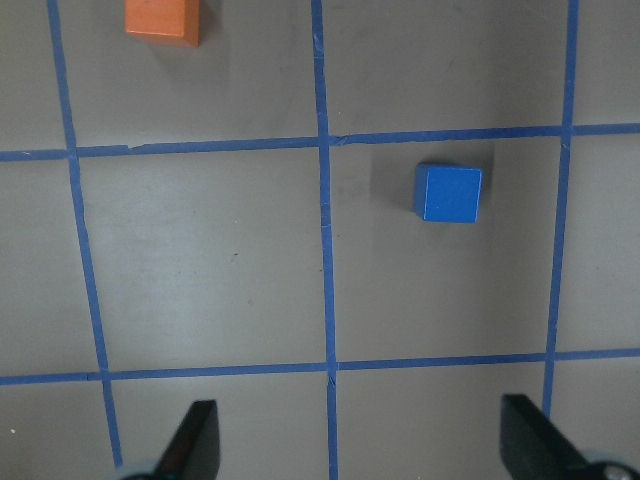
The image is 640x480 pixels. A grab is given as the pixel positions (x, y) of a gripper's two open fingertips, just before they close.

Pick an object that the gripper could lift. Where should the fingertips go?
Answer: [[404, 183], [481, 201]]

